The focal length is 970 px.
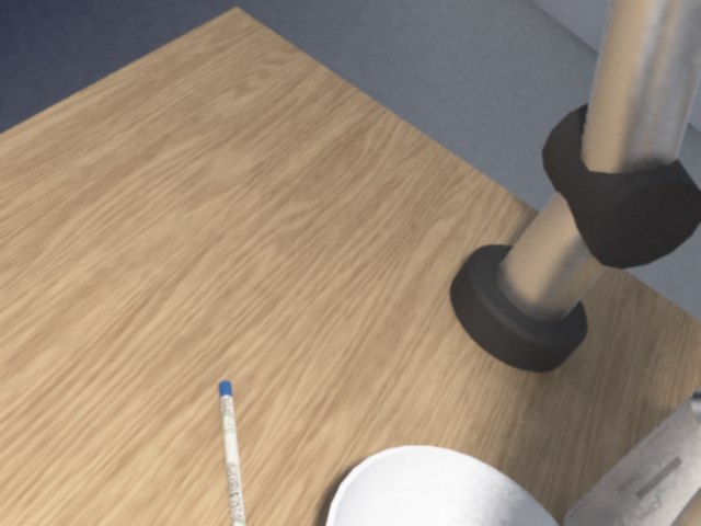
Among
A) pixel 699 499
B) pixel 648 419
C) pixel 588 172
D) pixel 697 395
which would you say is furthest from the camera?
pixel 648 419

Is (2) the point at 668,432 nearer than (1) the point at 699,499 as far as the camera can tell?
No

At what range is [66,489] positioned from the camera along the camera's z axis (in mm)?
477

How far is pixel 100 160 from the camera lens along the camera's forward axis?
663 mm

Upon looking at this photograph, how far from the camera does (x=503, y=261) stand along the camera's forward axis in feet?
2.368

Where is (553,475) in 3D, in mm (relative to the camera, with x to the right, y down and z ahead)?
(135, 141, 644)

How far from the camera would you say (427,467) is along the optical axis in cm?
54.2

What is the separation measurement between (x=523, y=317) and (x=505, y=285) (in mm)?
27

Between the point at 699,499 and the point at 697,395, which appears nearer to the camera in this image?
the point at 699,499

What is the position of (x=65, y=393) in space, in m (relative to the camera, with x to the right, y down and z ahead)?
(-0.152, 0.070, 0.516)

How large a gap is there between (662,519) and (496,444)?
12.2 cm

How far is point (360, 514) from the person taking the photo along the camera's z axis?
1.702ft

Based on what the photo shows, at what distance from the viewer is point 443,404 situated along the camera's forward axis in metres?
0.644

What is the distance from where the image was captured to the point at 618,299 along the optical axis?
0.842m

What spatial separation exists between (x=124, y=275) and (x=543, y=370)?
312mm

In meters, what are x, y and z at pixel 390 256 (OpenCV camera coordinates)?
(0.030, -0.005, 0.736)

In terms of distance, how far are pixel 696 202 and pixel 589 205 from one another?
0.068 meters

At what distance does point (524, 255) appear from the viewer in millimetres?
689

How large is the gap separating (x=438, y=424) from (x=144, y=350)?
0.647 feet

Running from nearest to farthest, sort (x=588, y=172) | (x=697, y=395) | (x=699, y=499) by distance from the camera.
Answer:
(x=699, y=499)
(x=697, y=395)
(x=588, y=172)

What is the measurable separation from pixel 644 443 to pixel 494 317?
0.156 metres

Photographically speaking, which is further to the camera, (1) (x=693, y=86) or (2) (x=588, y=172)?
(2) (x=588, y=172)

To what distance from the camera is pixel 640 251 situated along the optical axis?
0.647 m
